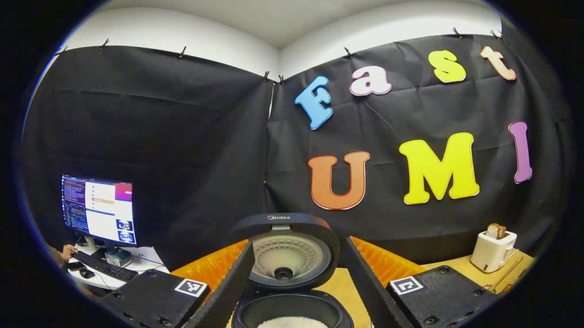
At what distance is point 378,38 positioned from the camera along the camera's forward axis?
909 millimetres

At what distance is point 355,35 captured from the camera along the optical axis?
104.5 cm

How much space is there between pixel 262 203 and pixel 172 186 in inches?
20.33

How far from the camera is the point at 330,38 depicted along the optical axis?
119.7cm

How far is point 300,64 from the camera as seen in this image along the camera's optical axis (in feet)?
4.458

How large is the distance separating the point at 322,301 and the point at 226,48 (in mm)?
1880

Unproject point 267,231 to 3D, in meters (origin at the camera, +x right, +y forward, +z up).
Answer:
(-0.040, 0.276, -0.123)

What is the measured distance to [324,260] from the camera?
319 millimetres

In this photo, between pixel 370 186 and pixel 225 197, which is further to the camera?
pixel 225 197

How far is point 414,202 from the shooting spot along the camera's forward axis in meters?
0.594

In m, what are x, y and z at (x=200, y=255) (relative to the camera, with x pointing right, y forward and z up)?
(-0.498, 0.790, -0.554)

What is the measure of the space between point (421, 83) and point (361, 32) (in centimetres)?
86.2

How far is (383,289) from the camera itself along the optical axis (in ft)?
0.209

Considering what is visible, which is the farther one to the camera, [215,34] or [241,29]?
[241,29]

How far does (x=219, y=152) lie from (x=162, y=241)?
645 millimetres

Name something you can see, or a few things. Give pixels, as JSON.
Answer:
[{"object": "toaster", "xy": [492, 248]}, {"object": "monitor", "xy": [99, 210]}]

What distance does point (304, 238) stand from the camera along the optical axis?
0.300m

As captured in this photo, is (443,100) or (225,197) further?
(225,197)
